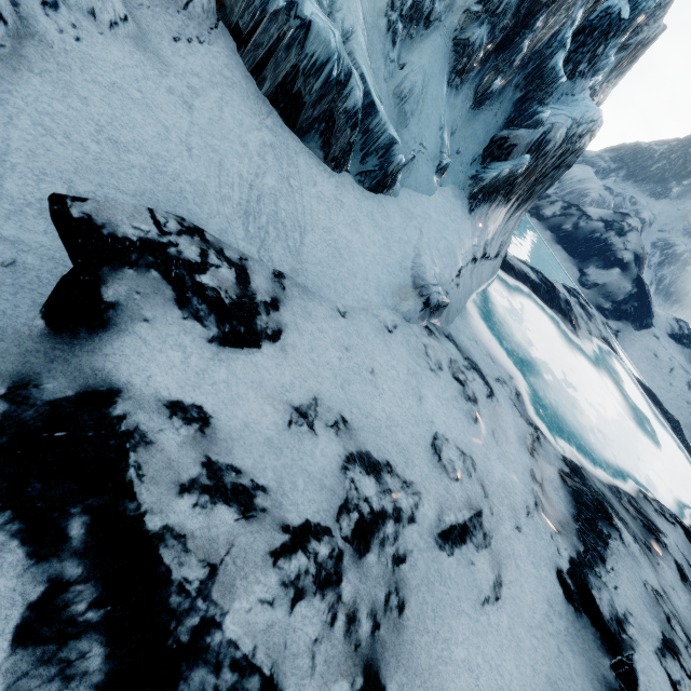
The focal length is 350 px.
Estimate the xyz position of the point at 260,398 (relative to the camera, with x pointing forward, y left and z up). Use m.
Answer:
(4.19, 1.03, -0.65)

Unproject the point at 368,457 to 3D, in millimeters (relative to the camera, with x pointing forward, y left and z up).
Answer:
(4828, -324, -1562)

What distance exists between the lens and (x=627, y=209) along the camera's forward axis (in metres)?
60.7

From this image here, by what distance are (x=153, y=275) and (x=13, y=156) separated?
63.2 inches

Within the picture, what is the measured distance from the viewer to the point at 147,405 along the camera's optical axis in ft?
10.9

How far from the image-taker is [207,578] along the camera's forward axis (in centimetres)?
280

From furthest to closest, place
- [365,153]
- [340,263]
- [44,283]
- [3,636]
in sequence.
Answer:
[365,153] → [340,263] → [44,283] → [3,636]

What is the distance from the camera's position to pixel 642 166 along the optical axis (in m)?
66.4

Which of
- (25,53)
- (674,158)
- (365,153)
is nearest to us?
(25,53)

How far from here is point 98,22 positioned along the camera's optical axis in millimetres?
4219

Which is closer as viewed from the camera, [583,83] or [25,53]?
[25,53]

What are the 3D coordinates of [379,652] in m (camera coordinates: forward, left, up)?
(3.58, -0.35, -3.18)

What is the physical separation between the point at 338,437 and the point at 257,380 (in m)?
1.33

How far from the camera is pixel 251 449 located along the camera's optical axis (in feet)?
12.2

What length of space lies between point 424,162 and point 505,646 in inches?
399

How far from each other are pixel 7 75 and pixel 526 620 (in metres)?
9.57

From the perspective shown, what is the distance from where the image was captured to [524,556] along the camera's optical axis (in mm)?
6180

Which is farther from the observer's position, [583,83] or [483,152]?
[583,83]

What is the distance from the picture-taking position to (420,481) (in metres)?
5.31

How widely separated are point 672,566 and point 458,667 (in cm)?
976

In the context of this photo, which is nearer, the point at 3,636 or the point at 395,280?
the point at 3,636

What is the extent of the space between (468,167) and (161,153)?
9253 mm

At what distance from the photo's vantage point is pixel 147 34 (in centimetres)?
474
